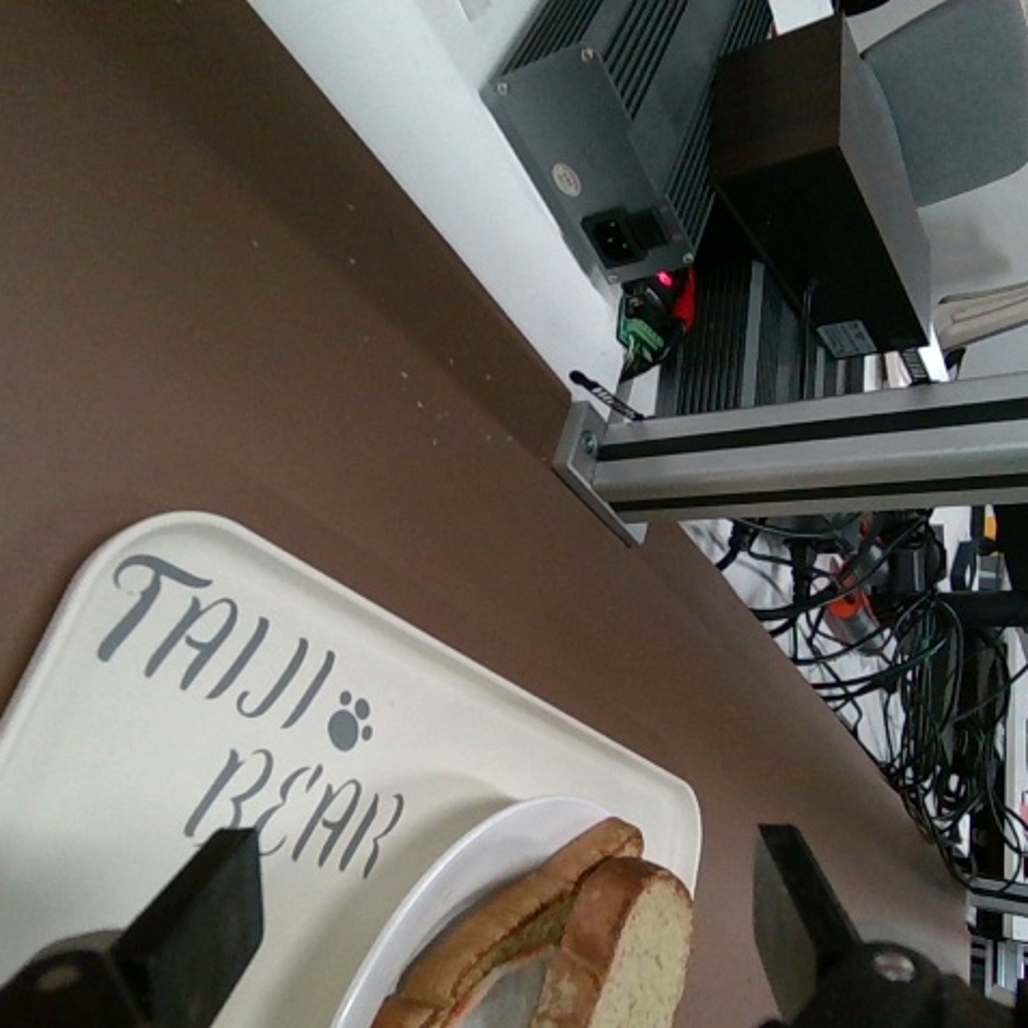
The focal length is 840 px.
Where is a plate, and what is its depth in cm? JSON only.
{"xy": [442, 917], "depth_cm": 31.8}
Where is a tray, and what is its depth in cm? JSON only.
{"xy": [61, 757], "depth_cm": 21.1}
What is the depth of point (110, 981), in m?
0.102
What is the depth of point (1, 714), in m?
0.202
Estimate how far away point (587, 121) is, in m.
0.366
